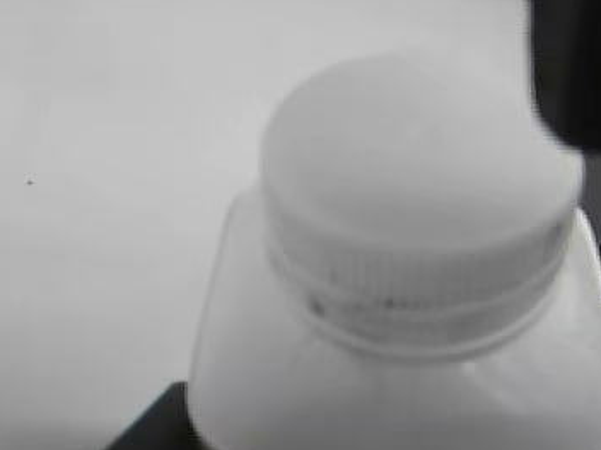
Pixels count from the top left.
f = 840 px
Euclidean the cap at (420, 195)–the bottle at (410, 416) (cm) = 3
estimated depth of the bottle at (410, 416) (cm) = 10
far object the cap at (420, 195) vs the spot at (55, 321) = spot at (55, 321)
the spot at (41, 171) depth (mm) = 266
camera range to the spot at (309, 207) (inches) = 4
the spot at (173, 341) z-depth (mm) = 223
